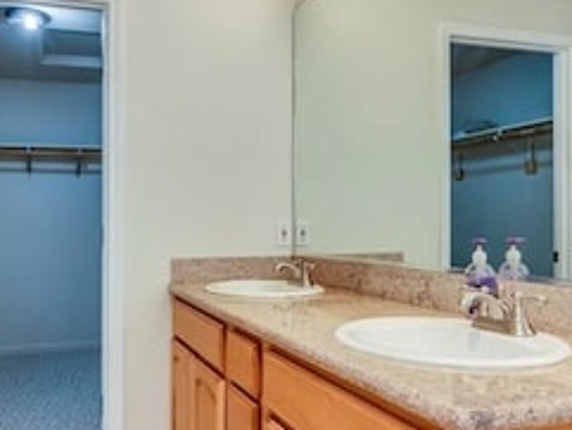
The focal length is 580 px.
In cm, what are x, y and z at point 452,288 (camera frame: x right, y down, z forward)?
(47, 22, 172)

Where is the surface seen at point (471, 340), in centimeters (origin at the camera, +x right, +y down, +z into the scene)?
(42, 30, 140)

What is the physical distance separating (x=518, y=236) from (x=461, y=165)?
318mm

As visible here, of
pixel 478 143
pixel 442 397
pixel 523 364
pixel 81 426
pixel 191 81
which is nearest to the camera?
pixel 442 397

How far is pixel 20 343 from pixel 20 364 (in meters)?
0.39

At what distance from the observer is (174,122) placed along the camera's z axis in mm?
2401

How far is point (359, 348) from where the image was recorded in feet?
3.78

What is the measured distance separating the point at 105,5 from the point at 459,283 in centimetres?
173

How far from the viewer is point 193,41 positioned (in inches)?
96.1

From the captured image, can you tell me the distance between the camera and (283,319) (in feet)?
5.06

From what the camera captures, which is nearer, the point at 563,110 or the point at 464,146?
the point at 563,110

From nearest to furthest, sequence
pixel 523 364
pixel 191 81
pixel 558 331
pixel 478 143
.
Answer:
pixel 523 364
pixel 558 331
pixel 478 143
pixel 191 81

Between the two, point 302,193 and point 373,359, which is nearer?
point 373,359

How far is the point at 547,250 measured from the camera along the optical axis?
1.50 meters

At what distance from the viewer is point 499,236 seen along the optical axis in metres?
1.67

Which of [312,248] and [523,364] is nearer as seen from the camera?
[523,364]

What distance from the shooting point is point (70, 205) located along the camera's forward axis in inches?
187

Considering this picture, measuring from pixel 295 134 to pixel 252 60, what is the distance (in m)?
0.37

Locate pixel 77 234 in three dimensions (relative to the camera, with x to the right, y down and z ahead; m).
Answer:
(-1.82, 0.17, 4.79)

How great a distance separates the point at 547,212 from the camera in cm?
154

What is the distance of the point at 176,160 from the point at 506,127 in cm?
129

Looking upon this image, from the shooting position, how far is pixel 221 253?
8.15 ft

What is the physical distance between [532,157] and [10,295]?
13.9ft
